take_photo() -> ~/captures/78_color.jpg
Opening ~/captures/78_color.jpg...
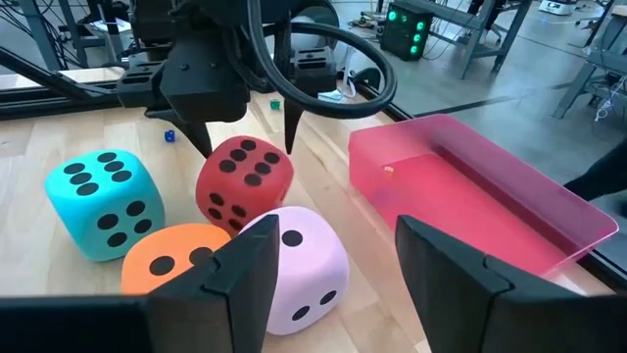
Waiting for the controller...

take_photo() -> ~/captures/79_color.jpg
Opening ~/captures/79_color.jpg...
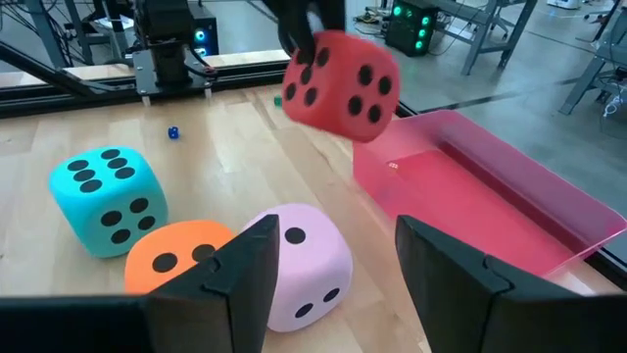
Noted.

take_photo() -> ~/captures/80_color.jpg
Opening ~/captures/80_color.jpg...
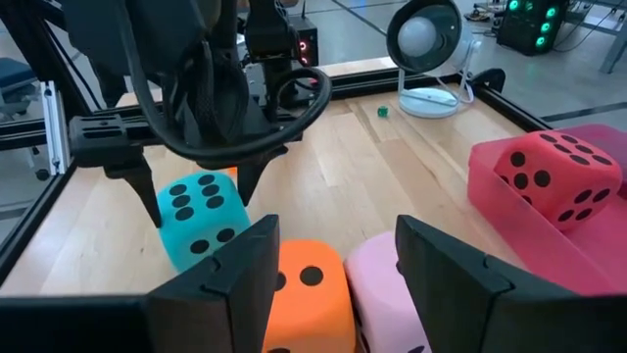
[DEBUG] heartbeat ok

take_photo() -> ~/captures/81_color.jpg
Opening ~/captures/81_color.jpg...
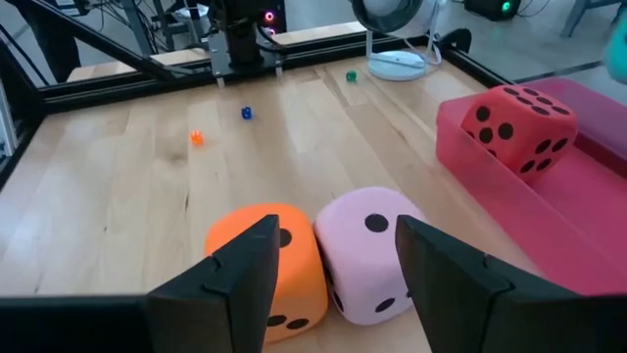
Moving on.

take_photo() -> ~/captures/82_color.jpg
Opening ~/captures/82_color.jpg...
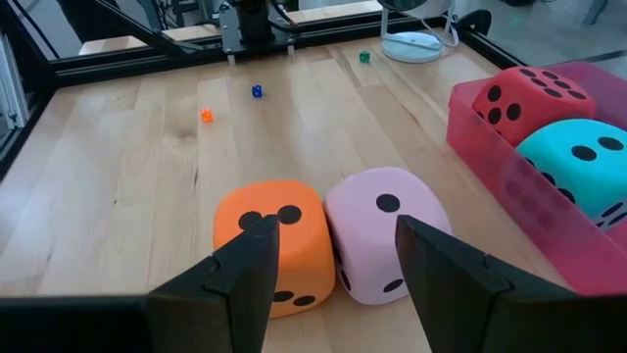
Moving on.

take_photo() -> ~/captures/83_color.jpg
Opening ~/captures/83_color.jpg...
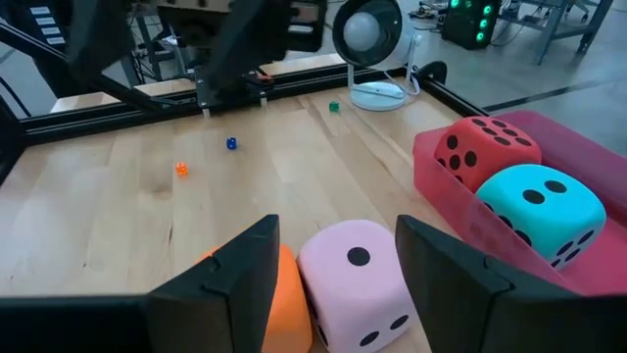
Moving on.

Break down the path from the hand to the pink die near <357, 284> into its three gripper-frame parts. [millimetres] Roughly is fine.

21 millimeters to the right, 92 millimeters down and 82 millimeters forward

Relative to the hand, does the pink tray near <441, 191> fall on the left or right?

Right

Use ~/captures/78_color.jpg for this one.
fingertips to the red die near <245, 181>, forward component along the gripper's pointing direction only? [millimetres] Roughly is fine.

189 millimeters

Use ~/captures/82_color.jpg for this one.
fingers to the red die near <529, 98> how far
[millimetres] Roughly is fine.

273 millimeters

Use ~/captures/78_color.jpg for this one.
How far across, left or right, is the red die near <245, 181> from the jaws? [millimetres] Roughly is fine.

75 millimeters to the left

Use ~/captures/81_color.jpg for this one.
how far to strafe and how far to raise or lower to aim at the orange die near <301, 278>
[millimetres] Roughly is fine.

18 millimeters to the left and 84 millimeters down

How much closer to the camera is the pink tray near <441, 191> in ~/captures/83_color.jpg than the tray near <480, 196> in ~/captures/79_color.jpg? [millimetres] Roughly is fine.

83 millimeters

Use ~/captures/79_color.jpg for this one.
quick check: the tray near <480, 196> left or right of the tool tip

Right

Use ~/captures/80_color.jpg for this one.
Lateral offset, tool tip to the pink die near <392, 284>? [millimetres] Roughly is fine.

44 millimeters to the right

